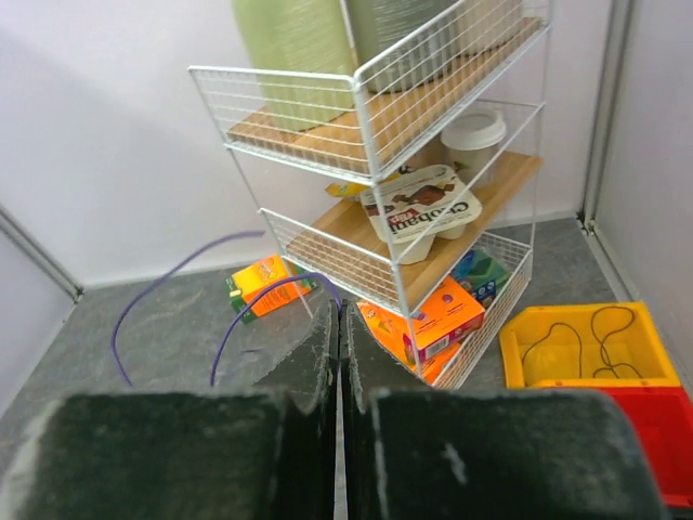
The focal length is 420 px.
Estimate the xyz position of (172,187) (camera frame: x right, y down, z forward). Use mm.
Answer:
(-343, -145, 842)

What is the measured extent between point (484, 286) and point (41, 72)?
804mm

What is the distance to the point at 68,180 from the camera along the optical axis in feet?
2.784

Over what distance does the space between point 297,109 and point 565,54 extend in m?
0.495

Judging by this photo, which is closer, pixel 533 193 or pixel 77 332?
pixel 533 193

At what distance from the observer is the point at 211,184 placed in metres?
0.832

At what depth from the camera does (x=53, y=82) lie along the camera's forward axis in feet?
2.341

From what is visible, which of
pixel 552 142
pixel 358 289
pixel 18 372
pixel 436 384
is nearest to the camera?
pixel 436 384

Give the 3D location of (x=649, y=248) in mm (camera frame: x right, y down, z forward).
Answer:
(455, -18, 626)

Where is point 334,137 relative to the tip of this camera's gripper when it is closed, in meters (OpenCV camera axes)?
(-0.006, -0.120, 0.200)

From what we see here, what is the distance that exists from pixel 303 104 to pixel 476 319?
13.41 inches

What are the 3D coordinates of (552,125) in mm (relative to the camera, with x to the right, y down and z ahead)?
(349, -227, 703)

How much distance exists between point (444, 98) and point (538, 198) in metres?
0.537

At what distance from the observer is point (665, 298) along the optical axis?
602 millimetres

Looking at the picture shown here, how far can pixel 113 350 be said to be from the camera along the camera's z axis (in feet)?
2.763

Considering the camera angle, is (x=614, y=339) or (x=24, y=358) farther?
(x=24, y=358)

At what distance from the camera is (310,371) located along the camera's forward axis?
0.088 m

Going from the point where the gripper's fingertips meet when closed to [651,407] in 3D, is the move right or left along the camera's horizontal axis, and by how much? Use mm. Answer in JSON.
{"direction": "right", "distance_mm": 26}

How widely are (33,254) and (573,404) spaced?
118.3cm

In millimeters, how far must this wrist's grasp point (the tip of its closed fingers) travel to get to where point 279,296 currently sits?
657

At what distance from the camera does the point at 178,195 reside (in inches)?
33.68

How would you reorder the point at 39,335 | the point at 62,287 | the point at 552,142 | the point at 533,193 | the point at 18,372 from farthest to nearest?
the point at 62,287 > the point at 39,335 > the point at 18,372 > the point at 533,193 > the point at 552,142

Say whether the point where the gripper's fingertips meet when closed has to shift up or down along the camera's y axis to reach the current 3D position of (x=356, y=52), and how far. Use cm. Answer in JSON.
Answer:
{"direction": "up", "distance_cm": 20.2}

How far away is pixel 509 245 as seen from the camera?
67.8 cm

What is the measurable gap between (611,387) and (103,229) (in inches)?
38.34

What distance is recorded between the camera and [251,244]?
928 millimetres

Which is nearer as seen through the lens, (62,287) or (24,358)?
(24,358)
